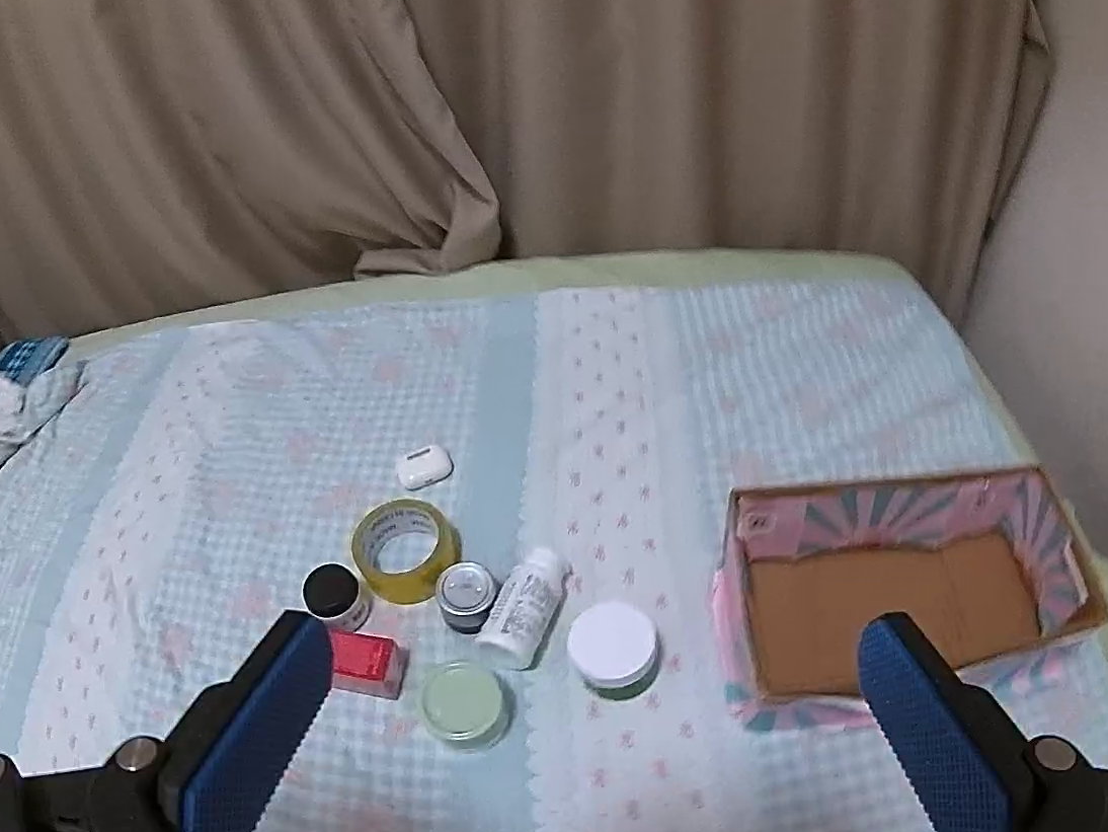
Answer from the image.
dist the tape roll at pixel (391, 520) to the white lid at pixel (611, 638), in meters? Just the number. 0.255
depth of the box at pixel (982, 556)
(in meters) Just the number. 0.516
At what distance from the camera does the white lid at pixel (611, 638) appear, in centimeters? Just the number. 46.0
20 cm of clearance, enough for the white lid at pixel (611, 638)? Yes
